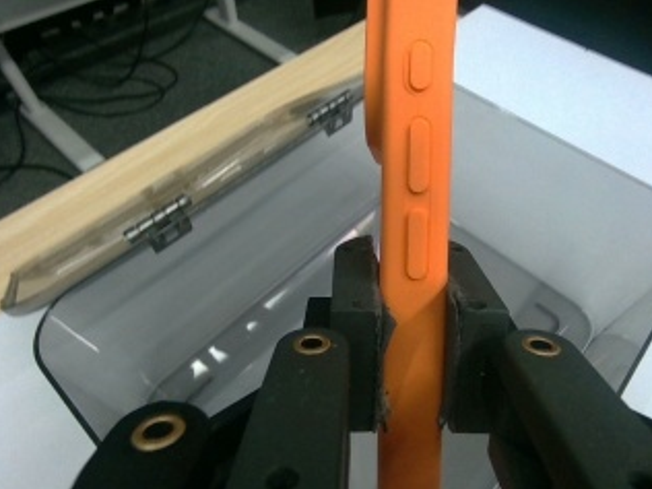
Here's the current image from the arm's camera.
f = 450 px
[INFO] can see the orange phone case: yes
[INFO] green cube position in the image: no green cube in view
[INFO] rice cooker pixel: not in the image
[INFO] point (543, 100) compared to point (184, 52), nearer: point (543, 100)
